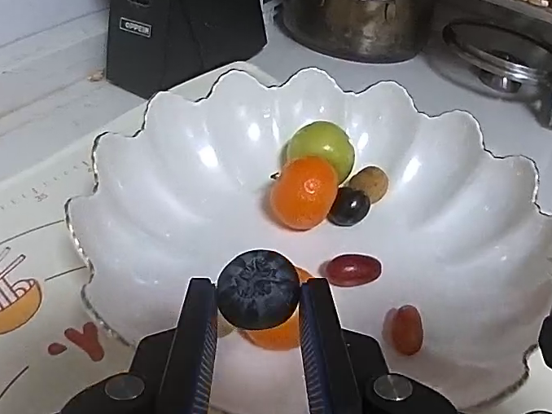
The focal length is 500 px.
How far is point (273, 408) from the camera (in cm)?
22.4
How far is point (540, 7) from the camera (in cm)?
43.5
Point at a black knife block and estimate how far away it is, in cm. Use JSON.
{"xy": [197, 18], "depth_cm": 45.1}
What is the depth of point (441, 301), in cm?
28.6
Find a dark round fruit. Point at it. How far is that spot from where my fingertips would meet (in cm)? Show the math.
Where the fingertips would meet: pixel (256, 296), depth: about 13.1 cm
Dark round fruit: pixel (260, 283), depth: about 12.1 cm
Ahead = object depth - fingertip depth = 12.1 - 13.1 = -1.0 cm
Right of the fingertips: about 0.1 cm
Down from the fingertips: about -0.6 cm
Straight-line distance = sqrt(ahead^2 + right^2 + down^2) = sqrt((-1.0)^2 + 0.1^2 + (-0.6)^2) = 1.2 cm
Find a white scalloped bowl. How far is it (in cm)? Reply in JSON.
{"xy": [459, 235], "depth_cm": 32.3}
